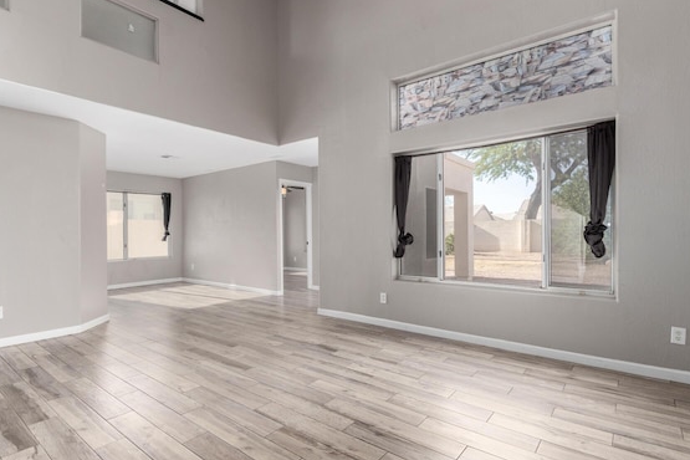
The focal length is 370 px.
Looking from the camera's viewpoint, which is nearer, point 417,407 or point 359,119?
point 417,407

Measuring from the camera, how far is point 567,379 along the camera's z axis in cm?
298

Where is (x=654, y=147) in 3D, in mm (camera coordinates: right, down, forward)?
(2519, -672, 3009)

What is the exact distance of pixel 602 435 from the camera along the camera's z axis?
217 cm

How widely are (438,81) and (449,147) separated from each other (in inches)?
31.2

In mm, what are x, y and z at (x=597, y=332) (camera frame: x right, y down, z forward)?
(2217, 902, 3239)

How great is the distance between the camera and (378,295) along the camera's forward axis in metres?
4.71

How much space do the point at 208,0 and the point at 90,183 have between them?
285cm

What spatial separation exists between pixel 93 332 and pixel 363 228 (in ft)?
11.7

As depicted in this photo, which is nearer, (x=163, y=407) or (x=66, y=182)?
(x=163, y=407)

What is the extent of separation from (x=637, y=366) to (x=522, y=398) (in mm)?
1220

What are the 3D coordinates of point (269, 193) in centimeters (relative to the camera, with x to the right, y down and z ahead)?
(-149, -72, 729)

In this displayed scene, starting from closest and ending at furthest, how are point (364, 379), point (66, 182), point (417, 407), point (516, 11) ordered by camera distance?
point (417, 407)
point (364, 379)
point (516, 11)
point (66, 182)

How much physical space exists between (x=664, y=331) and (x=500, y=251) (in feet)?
4.80

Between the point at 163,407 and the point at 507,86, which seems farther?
the point at 507,86

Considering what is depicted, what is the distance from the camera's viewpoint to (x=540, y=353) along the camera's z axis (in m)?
3.52

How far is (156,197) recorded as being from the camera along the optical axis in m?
8.87

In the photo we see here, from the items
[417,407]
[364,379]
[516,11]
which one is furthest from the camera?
[516,11]

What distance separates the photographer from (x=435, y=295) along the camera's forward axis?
4.24 m

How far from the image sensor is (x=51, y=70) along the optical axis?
11.5ft

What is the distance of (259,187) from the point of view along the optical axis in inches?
294

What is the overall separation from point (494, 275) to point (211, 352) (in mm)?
3064

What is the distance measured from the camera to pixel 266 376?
122 inches
